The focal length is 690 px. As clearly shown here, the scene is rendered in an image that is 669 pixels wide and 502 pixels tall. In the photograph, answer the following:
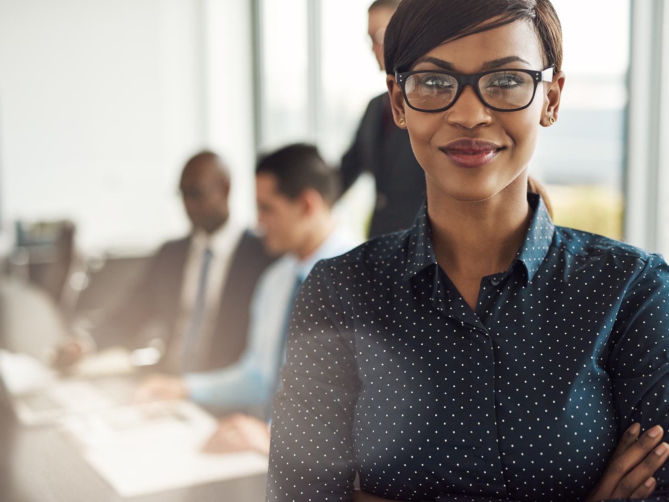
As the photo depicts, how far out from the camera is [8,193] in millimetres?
5401

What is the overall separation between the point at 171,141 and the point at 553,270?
17.3 feet

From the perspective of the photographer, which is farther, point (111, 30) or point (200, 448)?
point (111, 30)

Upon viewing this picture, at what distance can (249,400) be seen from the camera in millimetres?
2331

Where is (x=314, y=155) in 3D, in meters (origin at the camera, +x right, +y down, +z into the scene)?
(-0.07, -0.34, 2.44)

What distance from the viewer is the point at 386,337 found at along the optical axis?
993mm

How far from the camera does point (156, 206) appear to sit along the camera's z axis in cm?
591

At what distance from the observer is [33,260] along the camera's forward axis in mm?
5162

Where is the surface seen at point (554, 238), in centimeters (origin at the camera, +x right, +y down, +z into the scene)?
(33, -2, 103)

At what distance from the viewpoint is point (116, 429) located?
192cm

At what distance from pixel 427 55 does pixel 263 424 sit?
122 centimetres

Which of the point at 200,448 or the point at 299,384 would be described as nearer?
the point at 299,384

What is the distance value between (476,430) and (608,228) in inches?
77.6

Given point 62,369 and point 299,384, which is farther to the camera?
point 62,369

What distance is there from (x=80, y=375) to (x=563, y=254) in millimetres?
2007

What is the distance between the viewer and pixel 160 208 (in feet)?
19.4

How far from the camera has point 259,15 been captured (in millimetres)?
5322

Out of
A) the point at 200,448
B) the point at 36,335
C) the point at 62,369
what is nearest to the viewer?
the point at 200,448

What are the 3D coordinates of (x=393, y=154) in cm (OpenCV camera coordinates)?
(16, -25, 181)

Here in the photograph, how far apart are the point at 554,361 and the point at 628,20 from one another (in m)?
1.95

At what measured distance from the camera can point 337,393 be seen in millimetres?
1013

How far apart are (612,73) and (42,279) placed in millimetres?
4149

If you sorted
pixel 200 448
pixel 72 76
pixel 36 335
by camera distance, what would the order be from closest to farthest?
pixel 200 448, pixel 36 335, pixel 72 76
